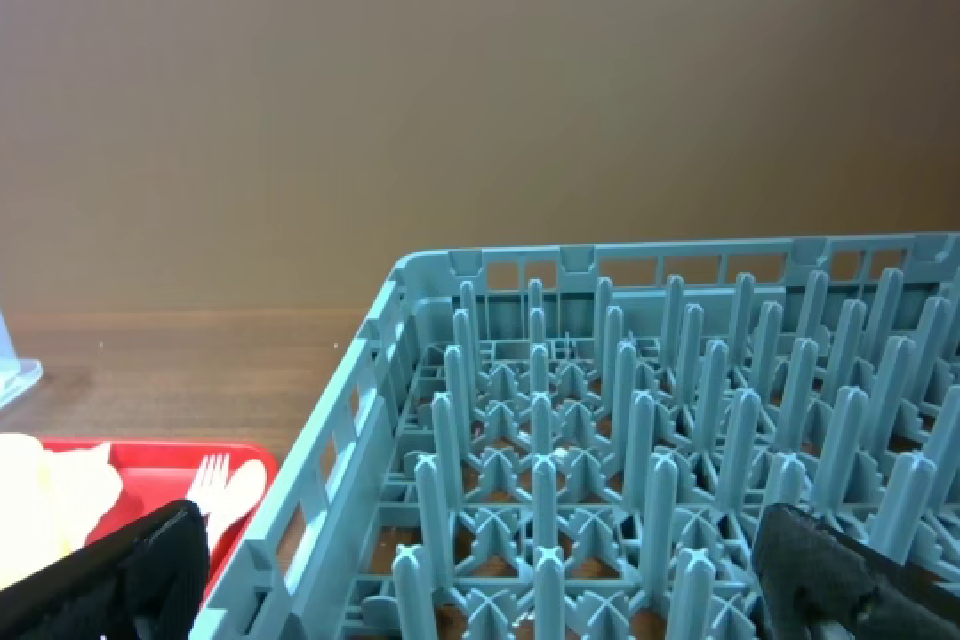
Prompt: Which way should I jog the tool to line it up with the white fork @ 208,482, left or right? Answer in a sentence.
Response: The side of the gripper that the white fork @ 208,482 is on is the left.

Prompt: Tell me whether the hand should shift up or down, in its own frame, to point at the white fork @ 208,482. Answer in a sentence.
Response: For pointing at the white fork @ 208,482, the required vertical shift in the gripper frame is down.

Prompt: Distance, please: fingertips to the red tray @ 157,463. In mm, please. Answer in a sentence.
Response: The red tray @ 157,463 sits 389 millimeters from the gripper's fingertips.

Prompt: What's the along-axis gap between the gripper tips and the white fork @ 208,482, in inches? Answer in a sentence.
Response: Along the tool axis, the white fork @ 208,482 sits beyond the tool tip by 9 inches.

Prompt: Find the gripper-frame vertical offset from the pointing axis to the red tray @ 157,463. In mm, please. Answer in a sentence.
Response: In gripper coordinates, the vertical correction needed to align with the red tray @ 157,463 is 188 millimeters down.

